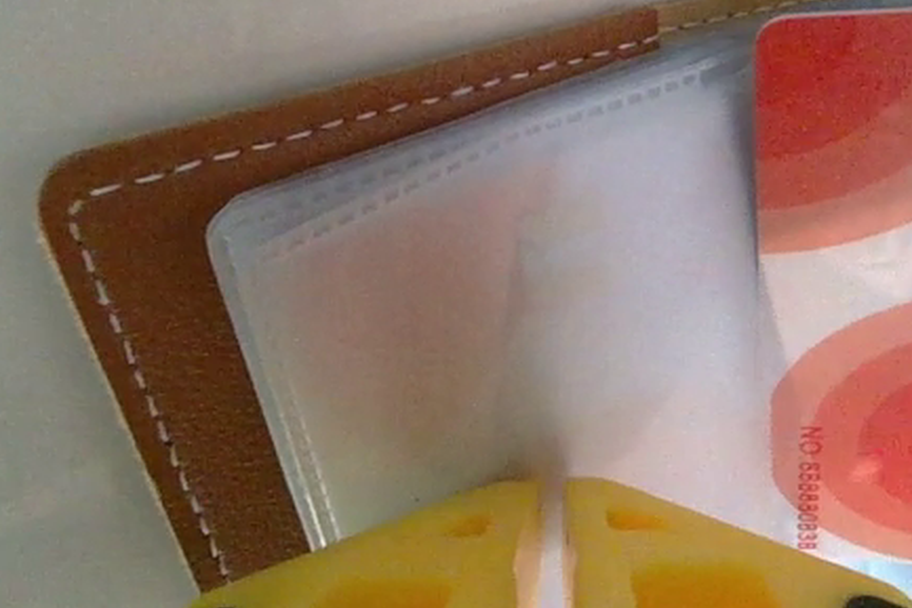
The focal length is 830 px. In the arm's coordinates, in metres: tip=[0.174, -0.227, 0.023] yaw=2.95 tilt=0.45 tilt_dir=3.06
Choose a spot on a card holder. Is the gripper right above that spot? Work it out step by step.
Card holder: pixel (382, 318)
Where the gripper would land: (511, 471)
Error right in the image ~ -0.016 m
Error up in the image ~ 0.030 m
Image right, in the arm's axes = (cos(yaw), sin(yaw)) = (cos(2.95), sin(2.95)) = (-0.982, 0.190)
Image up, in the arm's axes = (-sin(yaw), cos(yaw)) = (-0.190, -0.982)
Move = error right * image right + error up * image up = -0.016 * (-0.982, 0.190) + 0.030 * (-0.190, -0.982) = (0.010, -0.033) m
Goal = tip + move = (0.174, -0.227) + (0.010, -0.033) = (0.184, -0.260) m
Distance to move = sqrt(0.010**2 + (-0.033)**2) = 0.034 m
Lined up (within 0.02 m)? 0.034 >= 0.02, so no
